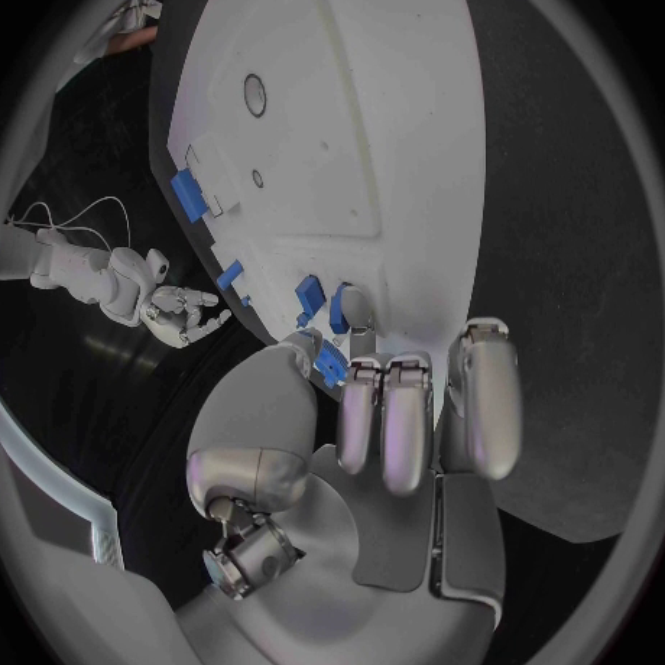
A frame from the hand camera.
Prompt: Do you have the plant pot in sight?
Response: no

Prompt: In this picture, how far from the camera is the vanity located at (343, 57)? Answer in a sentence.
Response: I don't see the vanity anywhere in the frame.

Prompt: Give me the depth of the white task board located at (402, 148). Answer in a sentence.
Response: Its depth is about 0.068 meters.

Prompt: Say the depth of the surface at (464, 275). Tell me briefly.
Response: 0.085 meters from the camera.

